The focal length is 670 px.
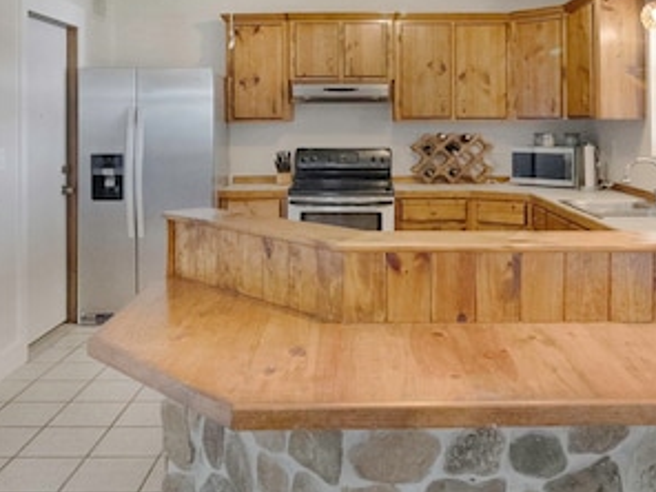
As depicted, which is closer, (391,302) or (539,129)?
(391,302)

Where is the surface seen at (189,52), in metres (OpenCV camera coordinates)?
(-1.04, -1.47, 4.92)

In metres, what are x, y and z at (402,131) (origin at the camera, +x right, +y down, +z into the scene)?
(0.57, -0.88, 5.03)

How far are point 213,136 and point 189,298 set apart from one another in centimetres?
220

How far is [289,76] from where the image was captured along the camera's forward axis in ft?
15.3

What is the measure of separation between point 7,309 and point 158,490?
166cm

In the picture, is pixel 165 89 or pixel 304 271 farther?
pixel 165 89

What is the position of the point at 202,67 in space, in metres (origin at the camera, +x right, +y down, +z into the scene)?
(-0.87, -1.25, 4.54)

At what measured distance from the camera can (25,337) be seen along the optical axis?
391 centimetres

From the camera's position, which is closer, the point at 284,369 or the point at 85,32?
the point at 284,369

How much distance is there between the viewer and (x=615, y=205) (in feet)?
12.0

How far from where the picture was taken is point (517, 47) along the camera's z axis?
15.0 ft

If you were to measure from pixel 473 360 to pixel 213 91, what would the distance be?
3059 millimetres

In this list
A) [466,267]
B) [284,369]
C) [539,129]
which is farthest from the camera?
[539,129]

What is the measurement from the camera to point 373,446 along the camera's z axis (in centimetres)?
183

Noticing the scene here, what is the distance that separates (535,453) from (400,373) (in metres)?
0.49

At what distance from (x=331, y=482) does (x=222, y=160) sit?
10.3 ft

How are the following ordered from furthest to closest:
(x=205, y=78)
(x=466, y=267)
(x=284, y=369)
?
(x=205, y=78) → (x=466, y=267) → (x=284, y=369)

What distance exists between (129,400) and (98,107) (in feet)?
6.26

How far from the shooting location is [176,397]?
161cm

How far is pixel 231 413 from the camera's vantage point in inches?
57.8

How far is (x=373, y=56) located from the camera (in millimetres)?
4628

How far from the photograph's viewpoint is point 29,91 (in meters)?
3.88
